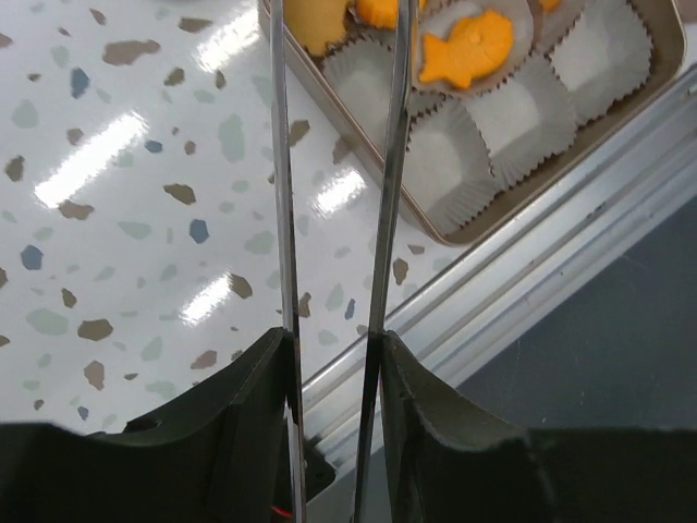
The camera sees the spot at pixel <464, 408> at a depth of 81 mm.
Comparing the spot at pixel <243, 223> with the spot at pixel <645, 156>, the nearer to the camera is the spot at pixel <243, 223>.
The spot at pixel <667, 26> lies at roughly 245 mm from the camera.
